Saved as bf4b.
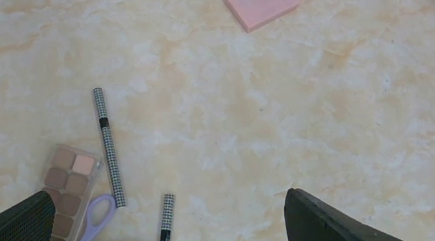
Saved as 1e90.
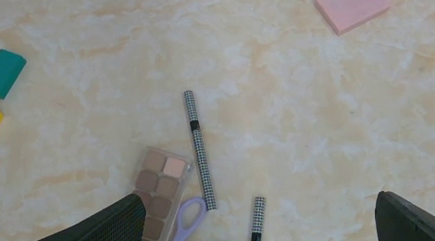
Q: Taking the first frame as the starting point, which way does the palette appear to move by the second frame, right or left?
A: right
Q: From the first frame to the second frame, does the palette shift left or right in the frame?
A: right
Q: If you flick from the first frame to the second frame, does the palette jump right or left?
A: right
